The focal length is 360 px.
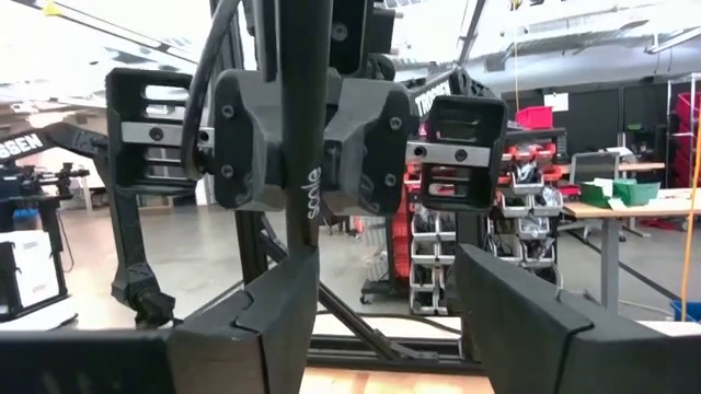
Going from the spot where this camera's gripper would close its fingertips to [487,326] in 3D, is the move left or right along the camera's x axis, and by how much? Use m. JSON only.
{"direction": "right", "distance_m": 0.022}

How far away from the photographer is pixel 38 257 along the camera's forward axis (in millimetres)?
2672

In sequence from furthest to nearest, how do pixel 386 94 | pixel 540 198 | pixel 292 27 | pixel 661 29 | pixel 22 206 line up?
pixel 661 29 → pixel 22 206 → pixel 540 198 → pixel 386 94 → pixel 292 27

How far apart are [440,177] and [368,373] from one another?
1.597 feet

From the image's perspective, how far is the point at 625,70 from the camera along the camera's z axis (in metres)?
4.317

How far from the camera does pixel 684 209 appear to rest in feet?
5.675

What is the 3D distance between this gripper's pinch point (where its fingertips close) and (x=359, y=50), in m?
0.114

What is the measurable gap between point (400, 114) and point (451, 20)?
4.392 metres

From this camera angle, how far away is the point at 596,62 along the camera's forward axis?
173.63 inches

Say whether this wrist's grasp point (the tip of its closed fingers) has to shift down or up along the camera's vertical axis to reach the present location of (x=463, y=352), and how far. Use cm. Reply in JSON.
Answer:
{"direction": "down", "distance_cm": 22.6}

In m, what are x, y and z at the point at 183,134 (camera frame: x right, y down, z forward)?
(-0.075, -0.029, 0.156)

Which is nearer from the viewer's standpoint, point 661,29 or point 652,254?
point 652,254

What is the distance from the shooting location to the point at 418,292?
2235 millimetres

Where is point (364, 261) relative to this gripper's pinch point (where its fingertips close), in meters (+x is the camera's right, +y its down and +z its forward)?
(0.113, 0.610, 3.457)

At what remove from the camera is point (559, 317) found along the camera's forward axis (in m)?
0.061

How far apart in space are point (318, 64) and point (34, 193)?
3.824 metres

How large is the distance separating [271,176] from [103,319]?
3598 millimetres

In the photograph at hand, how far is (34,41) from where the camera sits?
12.454 feet

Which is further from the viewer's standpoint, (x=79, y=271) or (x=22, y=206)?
(x=79, y=271)

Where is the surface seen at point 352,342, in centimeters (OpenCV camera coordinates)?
(0.0, 25.4, 62.5)

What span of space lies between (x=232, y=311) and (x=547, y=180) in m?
2.200

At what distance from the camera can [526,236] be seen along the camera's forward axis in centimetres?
199.1

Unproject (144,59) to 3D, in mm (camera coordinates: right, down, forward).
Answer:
(-2683, -1794, 4524)

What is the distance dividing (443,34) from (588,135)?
2.117 metres

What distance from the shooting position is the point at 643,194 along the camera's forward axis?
1899mm

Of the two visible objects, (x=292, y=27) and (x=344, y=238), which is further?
(x=344, y=238)

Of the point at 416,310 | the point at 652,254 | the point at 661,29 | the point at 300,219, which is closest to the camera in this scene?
the point at 300,219
